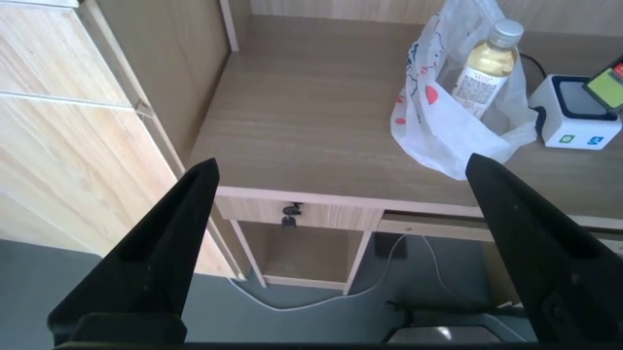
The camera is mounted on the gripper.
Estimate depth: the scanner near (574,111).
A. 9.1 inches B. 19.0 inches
B. 19.0 inches
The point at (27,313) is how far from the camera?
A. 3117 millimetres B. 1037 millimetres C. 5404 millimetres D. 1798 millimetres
B. 1037 millimetres
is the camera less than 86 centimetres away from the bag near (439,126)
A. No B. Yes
B. Yes
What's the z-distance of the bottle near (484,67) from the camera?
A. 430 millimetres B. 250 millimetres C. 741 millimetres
A. 430 millimetres
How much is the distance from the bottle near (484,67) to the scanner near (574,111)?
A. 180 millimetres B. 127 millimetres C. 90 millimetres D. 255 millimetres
A. 180 millimetres
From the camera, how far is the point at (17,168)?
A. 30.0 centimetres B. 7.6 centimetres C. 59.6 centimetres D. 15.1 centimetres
C. 59.6 centimetres
